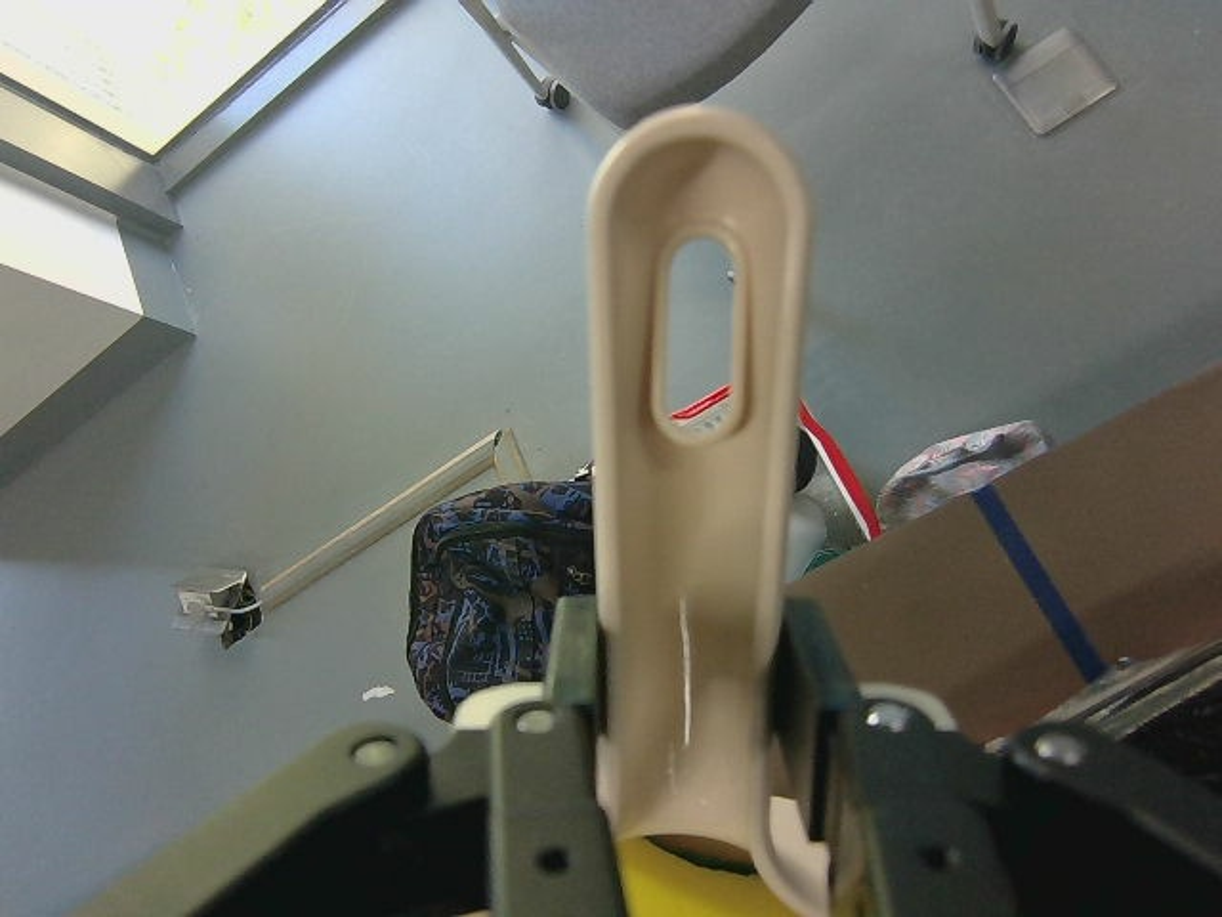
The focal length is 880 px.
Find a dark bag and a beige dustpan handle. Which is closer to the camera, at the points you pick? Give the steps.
Dark bag: at (499, 553), depth ≈ 108.7 cm
Beige dustpan handle: at (690, 507), depth ≈ 14.3 cm
Comparison: 14.3 < 108.7
Closer: beige dustpan handle
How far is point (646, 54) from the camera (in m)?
0.98
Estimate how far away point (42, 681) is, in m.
1.93
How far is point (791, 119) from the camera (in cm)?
140.6
